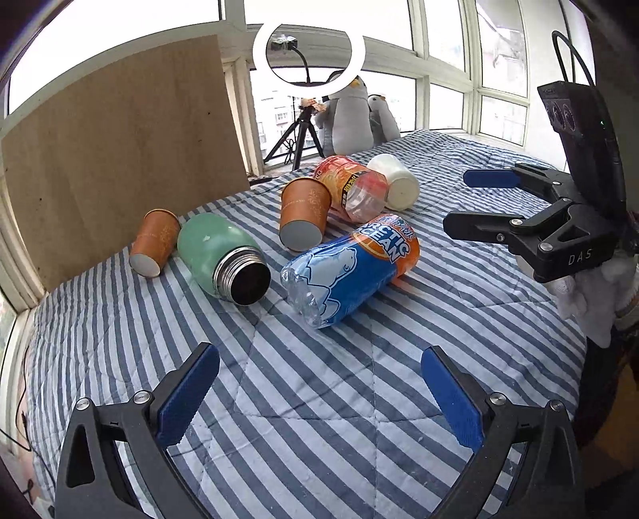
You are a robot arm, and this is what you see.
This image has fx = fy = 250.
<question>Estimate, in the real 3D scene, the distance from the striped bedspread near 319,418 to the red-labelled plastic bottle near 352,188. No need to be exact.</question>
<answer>0.27 metres</answer>
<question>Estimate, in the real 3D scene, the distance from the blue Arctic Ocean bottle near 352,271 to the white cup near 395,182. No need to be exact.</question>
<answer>0.23 metres</answer>
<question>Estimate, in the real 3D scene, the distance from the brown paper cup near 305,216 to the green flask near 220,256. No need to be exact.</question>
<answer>0.11 metres</answer>
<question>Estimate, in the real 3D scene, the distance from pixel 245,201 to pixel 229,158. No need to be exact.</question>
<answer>0.13 metres</answer>
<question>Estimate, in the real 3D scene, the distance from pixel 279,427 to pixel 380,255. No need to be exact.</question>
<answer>0.16 metres</answer>
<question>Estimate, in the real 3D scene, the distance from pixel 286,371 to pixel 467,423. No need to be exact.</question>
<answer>0.15 metres</answer>
